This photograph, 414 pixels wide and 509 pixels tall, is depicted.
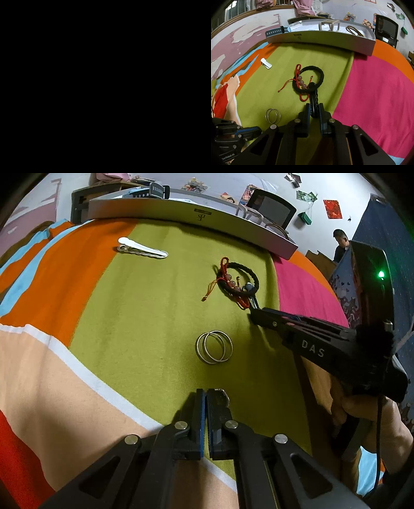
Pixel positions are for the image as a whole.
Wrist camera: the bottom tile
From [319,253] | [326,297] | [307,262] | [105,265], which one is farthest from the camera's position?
[319,253]

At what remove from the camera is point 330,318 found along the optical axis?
0.796 ft

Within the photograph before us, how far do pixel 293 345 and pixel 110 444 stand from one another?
0.134 m

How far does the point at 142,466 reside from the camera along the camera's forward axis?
0.191ft

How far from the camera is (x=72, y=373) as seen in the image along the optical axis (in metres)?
0.066

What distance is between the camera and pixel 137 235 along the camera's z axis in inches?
5.30

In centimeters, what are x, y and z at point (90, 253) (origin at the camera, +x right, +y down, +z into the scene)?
(-12.1, -10.6, 11.0)

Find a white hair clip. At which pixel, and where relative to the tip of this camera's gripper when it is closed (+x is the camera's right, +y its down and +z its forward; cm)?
(141, 251), offset (-6.2, -13.5, -0.7)

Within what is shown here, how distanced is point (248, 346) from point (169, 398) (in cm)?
8.9

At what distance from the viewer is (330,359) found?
0.077 m

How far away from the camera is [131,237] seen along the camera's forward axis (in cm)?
13.0

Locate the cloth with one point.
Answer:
(144, 328)

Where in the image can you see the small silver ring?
(223, 395)

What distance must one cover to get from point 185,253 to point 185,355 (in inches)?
4.68

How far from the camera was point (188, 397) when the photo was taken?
0.109 m

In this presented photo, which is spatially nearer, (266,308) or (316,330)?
(316,330)

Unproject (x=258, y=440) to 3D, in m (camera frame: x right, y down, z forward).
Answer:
(0.026, 0.043, 0.067)

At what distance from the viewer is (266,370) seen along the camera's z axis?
14.4 centimetres

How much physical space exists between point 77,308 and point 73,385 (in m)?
0.056

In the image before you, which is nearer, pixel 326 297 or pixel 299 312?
pixel 299 312
